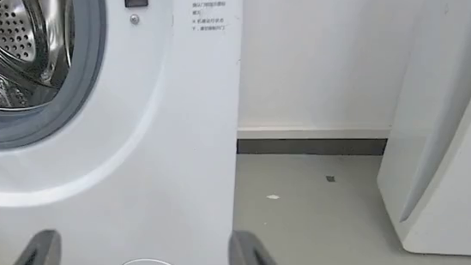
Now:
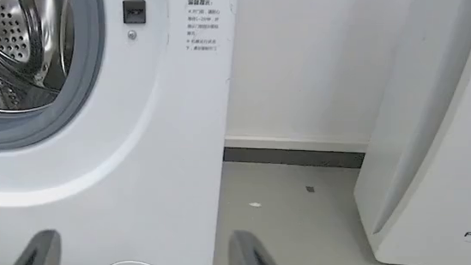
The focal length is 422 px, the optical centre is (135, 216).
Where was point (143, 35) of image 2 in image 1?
[146, 19]
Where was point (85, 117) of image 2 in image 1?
[90, 109]
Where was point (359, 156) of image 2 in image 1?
[381, 142]
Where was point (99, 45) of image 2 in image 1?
[100, 33]
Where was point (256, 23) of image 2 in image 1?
[267, 9]
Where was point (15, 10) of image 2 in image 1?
[18, 9]
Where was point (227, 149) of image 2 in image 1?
[241, 141]
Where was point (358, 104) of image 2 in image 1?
[377, 88]
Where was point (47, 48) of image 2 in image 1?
[53, 47]
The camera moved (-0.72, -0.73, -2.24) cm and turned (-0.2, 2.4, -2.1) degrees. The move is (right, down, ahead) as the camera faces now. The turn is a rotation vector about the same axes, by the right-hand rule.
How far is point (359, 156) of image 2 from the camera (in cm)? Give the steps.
In image 1: (381, 142)
Lens distortion: small
With the camera's turn undone = (381, 142) rotated by (0.2, -2.4, 2.1) degrees = (360, 151)
Disparity in y = 151 - 156 = -5 px, too small to triangulate
Depth: about 98.9 cm
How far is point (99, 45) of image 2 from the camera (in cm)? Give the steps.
In image 1: (100, 33)
Lens distortion: small
With the camera's turn undone = (100, 33) rotated by (0.2, -2.4, 2.1) degrees = (89, 29)
Disparity in y = 29 - 45 = -16 px
Pixels from centre = 29 - 216 = -187 px
Depth = (focal length * move down - pixels from centre * move ahead) / disparity = (422 * (-0.73) - (-187) * (-2.24)) / (-16) = (-308.06 - 418.88) / (-16) = -726.94 / (-16) = 45.4 cm
